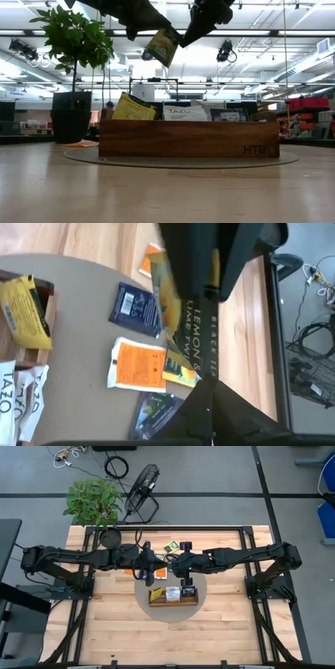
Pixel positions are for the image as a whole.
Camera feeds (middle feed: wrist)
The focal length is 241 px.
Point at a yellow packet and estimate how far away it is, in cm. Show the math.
Location: (24, 309)
Edge pixels: (12, 279), (35, 348)
Size in pixels = √((35 - 12)² + (348 - 279)²) = 73 px
Actual size ≈ 6.6 cm
Distance from the camera = focal length × actual size / size in pixels = 241 × 6.6 / 73 = 21.8 cm
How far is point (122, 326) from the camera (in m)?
0.33
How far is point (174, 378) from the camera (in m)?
0.34
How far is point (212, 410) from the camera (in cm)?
8.2
